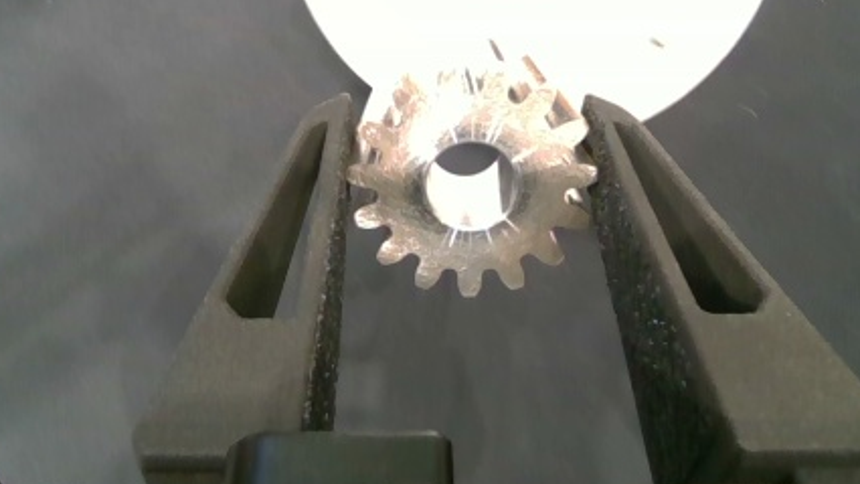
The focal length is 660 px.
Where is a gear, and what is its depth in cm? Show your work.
Location: (486, 108)
Edge pixels: (362, 158), (577, 203)
Size in pixels = sqrt((577 - 362)^2 + (203 - 158)^2) = 220 px
True size ≈ 3.6 cm
Distance = focal length * true size / size in pixels = 660 * 3.6 / 220 = 10.8 cm
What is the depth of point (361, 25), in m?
0.19
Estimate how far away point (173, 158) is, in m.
0.21
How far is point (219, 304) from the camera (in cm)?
7.6
